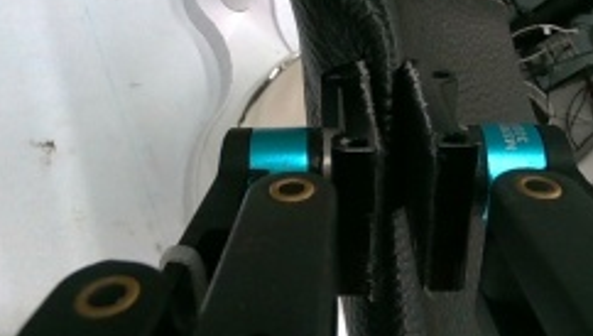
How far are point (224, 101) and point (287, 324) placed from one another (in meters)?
0.274

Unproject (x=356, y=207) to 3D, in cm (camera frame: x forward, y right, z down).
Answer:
(9.3, 1.1, 0.7)

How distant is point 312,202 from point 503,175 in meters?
0.029

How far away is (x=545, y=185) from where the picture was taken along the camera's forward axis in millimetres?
75

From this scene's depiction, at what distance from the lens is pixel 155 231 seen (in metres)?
0.285

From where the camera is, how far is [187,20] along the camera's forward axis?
339mm

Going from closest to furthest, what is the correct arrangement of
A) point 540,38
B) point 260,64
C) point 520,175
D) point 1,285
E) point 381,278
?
point 520,175, point 381,278, point 1,285, point 260,64, point 540,38

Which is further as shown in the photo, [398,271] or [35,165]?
[35,165]

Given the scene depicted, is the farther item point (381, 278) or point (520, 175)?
point (381, 278)

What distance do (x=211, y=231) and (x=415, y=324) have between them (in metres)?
0.054

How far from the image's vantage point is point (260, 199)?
0.076 metres

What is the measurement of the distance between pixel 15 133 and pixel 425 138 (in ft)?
0.785

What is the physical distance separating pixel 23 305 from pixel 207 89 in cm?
15.0

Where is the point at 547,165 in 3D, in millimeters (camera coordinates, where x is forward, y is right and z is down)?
(85, 42, 0)

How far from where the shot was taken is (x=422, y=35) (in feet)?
0.500

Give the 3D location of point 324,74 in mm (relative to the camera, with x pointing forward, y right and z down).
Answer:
(120, 7, -21)

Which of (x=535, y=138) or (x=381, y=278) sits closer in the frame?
(x=535, y=138)

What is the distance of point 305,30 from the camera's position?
5.18 inches

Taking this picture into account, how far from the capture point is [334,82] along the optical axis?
114mm

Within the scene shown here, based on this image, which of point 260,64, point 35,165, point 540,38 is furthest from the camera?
point 540,38

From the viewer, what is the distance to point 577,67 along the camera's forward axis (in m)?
1.472

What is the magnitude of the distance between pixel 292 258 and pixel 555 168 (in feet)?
0.161

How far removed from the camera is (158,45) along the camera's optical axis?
32.4 centimetres
